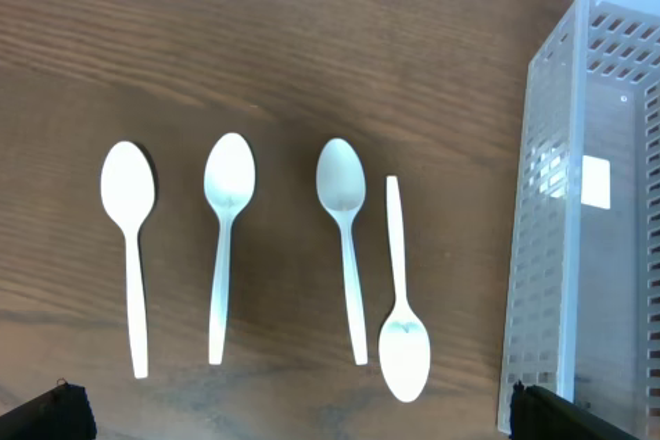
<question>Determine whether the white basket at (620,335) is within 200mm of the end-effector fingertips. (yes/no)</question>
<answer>No</answer>
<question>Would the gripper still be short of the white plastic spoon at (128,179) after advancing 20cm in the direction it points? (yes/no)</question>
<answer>Yes</answer>
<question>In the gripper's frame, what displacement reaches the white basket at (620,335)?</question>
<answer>Right: 246mm / down: 135mm / forward: 205mm</answer>
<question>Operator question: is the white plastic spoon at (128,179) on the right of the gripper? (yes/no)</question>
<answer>No</answer>
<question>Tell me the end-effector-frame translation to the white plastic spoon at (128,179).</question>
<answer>Left: 122mm / down: 26mm / forward: 246mm</answer>
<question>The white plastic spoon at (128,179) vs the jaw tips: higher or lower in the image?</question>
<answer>Higher</answer>
